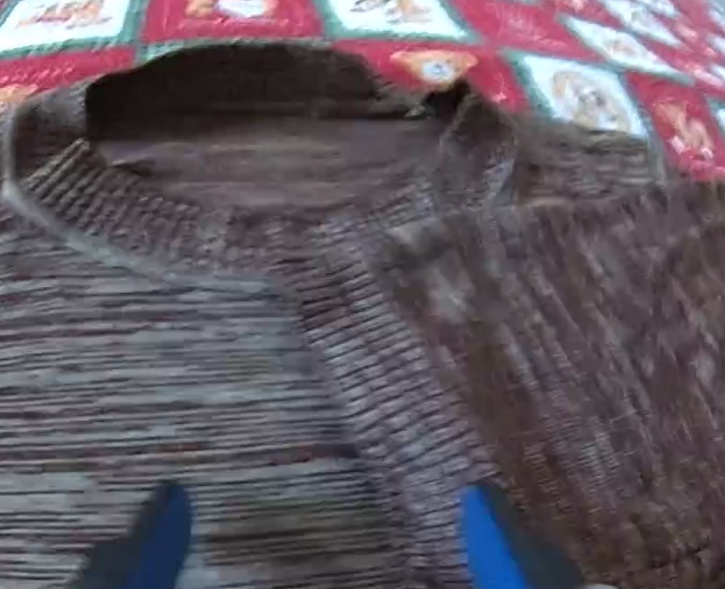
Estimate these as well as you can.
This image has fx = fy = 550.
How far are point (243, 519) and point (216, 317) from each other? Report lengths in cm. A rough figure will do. Roughly 6 centimeters
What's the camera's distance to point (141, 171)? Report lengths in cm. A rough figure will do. Roughly 18 centimeters
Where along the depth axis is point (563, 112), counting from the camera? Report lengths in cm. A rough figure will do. Roughly 27 centimeters
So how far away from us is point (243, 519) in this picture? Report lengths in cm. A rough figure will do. Roughly 12 centimeters
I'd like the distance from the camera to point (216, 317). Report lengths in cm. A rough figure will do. Roughly 15 centimeters
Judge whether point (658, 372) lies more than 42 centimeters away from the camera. No
